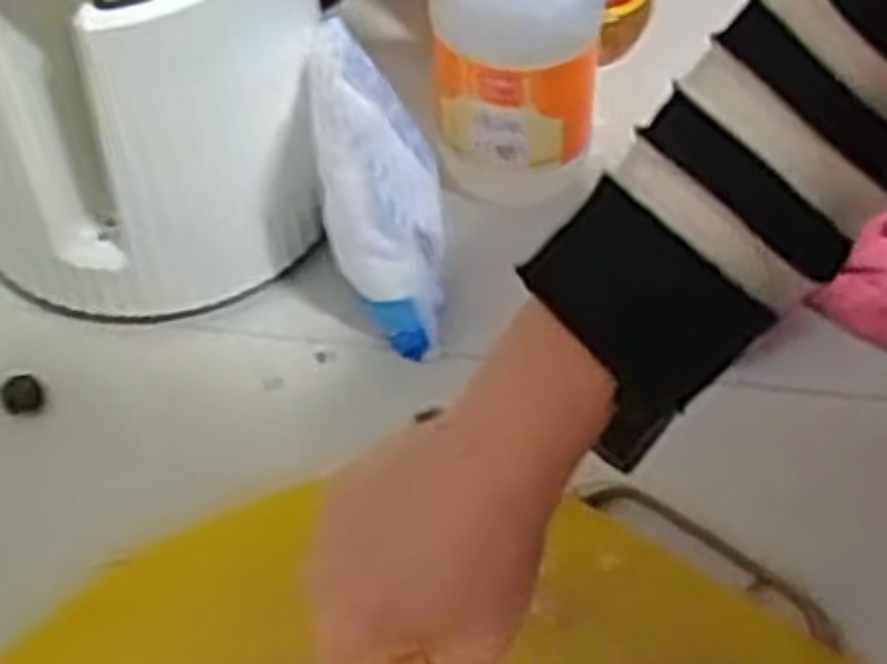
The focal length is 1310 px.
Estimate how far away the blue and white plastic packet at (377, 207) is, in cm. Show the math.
Opposite edges: (357, 39), (397, 354)
True size ≈ 15.6 cm
Size in pixels = sqrt((397 - 357)^2 + (354 - 39)^2) = 318 px
Depth = focal length * true size / size in pixels = 1310 * 15.6 / 318 = 64.3 cm
